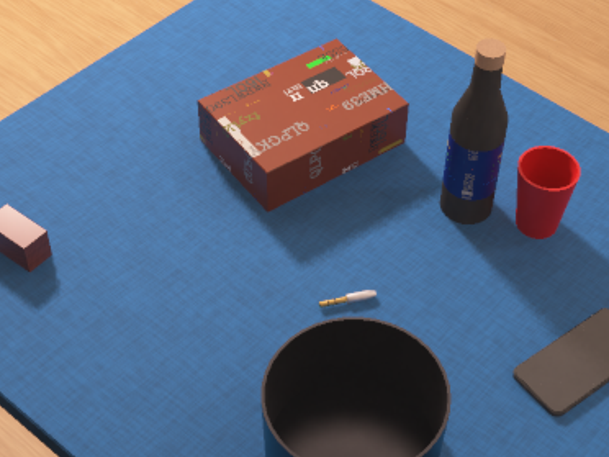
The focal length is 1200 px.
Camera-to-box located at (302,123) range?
4.4 feet

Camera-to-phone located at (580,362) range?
3.9 feet

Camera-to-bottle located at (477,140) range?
4.1 feet

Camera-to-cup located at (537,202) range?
4.2 feet

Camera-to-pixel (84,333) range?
4.0 feet

